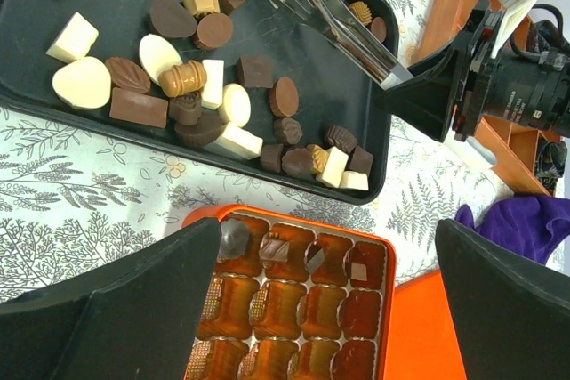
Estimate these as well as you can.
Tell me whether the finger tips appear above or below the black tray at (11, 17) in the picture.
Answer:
The finger tips appear below the black tray at (11, 17) in the picture.
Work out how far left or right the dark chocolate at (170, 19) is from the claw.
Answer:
About 12.0 centimeters to the left, I think.
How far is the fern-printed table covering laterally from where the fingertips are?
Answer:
Roughly 16.9 centimeters to the left.
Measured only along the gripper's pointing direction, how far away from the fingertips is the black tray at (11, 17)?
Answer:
14.6 centimeters in the pointing direction.
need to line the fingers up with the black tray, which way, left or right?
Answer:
Should be left.
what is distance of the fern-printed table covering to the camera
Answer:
Close to 24.8 centimeters.
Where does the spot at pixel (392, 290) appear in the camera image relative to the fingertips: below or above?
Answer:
The spot at pixel (392, 290) appears below the fingertips in the camera image.
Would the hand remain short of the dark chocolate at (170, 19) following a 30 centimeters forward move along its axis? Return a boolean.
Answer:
False
